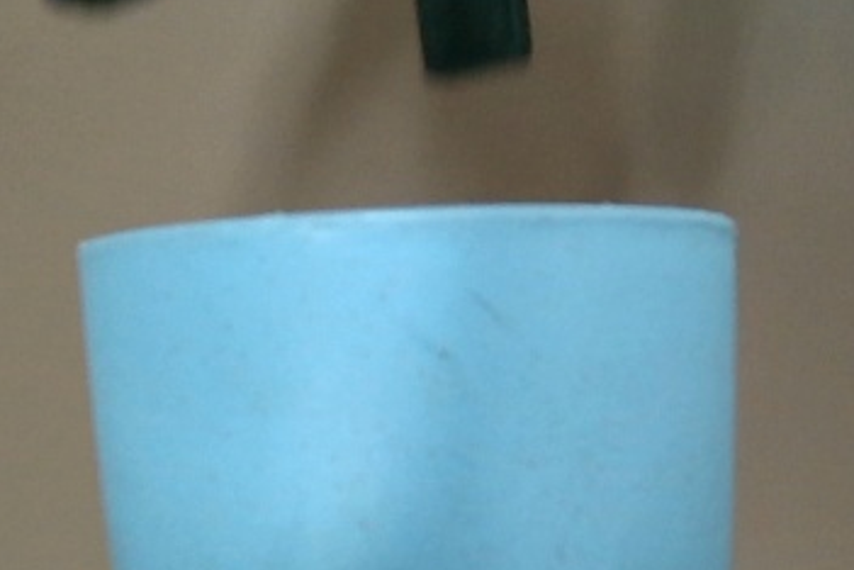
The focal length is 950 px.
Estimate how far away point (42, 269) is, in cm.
42.1
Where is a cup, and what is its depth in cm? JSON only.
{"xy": [417, 446], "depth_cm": 8.3}
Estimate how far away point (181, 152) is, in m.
0.420
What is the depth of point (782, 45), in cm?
40.1
